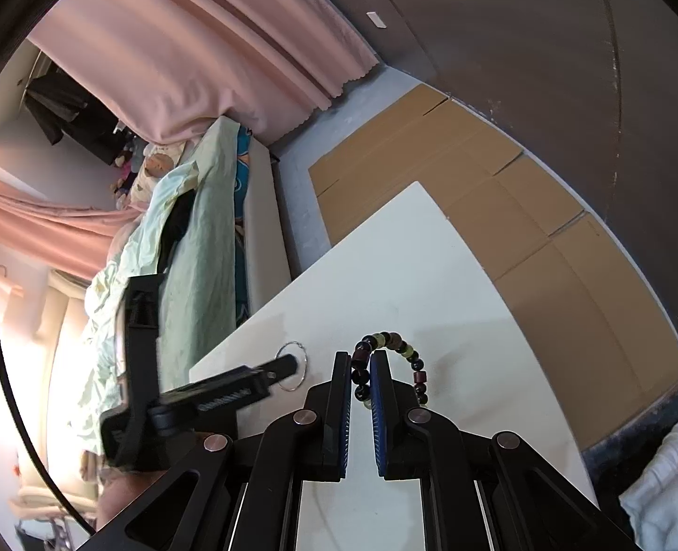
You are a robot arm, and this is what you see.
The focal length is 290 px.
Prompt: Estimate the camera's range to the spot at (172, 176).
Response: 28.6 in

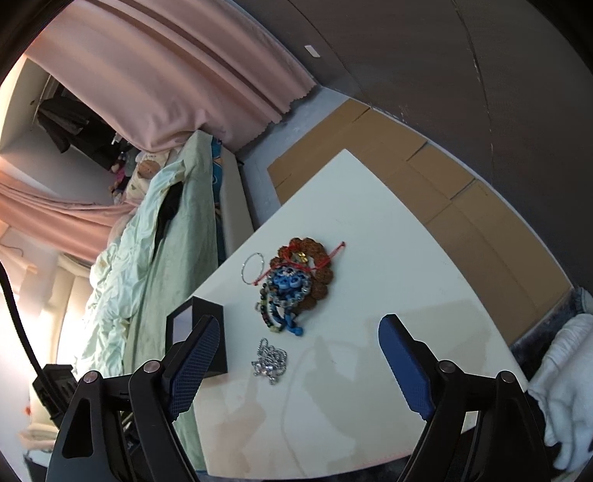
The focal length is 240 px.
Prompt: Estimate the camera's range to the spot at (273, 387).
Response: 9.3 in

